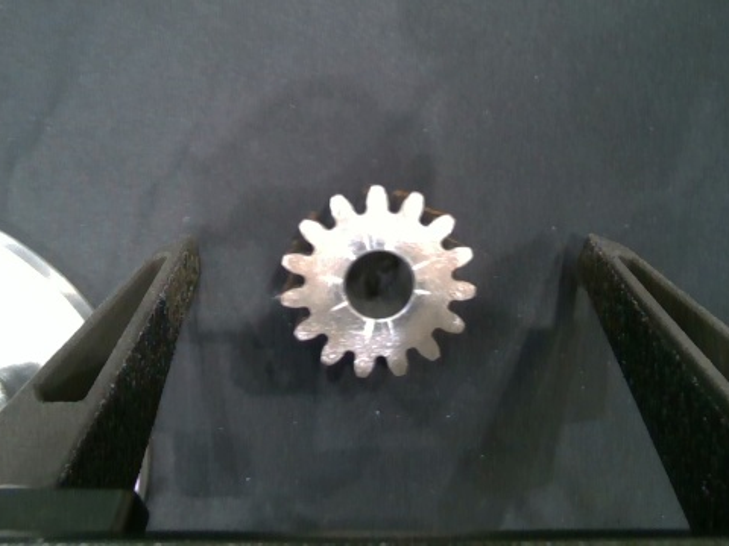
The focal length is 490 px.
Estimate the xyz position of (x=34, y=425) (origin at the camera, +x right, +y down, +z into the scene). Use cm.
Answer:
(-4.8, 2.2, 6.9)

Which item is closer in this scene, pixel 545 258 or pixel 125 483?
pixel 125 483

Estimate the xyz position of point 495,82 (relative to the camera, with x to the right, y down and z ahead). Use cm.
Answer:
(3.3, -4.7, 12.4)

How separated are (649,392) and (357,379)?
70 mm

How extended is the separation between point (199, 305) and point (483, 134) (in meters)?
0.086

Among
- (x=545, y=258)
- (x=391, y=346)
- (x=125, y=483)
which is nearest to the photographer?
(x=125, y=483)

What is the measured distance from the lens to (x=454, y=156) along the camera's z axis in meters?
0.126

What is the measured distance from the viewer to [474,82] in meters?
0.123

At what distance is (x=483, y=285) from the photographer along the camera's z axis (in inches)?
5.28

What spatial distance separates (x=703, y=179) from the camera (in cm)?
13.2

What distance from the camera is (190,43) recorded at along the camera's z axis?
11.7cm

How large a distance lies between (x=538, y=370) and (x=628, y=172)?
2.28 inches

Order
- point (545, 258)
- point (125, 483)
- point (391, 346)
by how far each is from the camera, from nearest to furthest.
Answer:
point (125, 483) → point (391, 346) → point (545, 258)

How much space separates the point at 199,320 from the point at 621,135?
0.120m

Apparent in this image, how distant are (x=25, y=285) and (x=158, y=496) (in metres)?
0.071

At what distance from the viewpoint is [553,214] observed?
131 millimetres

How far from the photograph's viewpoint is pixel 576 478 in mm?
148

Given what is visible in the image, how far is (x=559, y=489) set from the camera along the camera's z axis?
149 millimetres

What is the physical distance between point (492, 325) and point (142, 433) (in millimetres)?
91

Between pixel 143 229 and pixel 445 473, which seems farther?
pixel 445 473

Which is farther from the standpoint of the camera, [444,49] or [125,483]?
[444,49]

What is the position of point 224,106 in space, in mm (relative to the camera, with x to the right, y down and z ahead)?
(-35, -41, 120)

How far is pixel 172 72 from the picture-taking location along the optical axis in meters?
0.118
